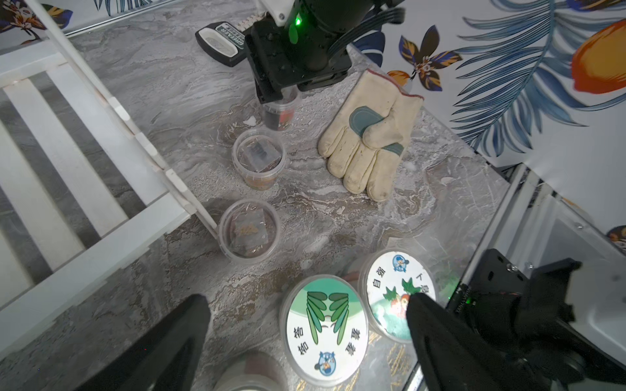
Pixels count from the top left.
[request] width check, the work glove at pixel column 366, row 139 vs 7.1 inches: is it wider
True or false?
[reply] False
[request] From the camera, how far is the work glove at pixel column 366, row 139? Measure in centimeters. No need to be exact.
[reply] Around 37 centimeters
